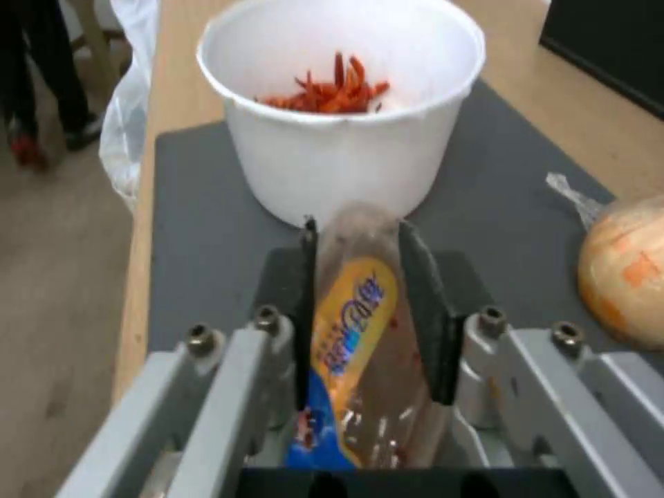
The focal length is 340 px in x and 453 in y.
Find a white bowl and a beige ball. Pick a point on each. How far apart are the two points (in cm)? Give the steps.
White bowl: at (346, 151), depth ~ 23.4 cm
Beige ball: at (622, 276), depth ~ 21.2 cm
Difference across the image ~ 18.5 cm
Depth difference = 23.4 - 21.2 = 2.2 cm
Total distance = sqrt(difference across the image**2 + depth difference**2) = sqrt(18.5**2 + 2.2**2) = 18.6 cm
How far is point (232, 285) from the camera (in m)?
0.255
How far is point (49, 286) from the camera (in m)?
1.211
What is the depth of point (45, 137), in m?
1.752
